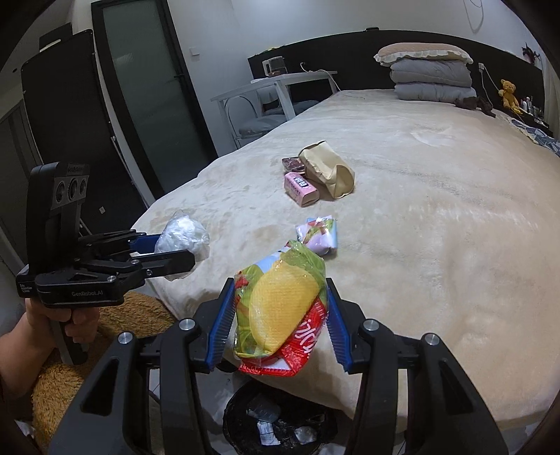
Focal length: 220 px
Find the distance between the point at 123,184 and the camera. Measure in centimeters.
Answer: I'd say 104.7 centimeters.
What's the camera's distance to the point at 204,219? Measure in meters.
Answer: Roughly 0.366 meters.
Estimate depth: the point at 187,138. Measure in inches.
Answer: It's roughly 60.1 inches from the lens.
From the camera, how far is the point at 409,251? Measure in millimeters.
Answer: Roughly 209 millimeters.
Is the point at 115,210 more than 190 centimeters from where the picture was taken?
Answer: no
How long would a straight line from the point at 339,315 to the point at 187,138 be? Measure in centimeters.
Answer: Roughly 181.4 centimeters in a straight line.
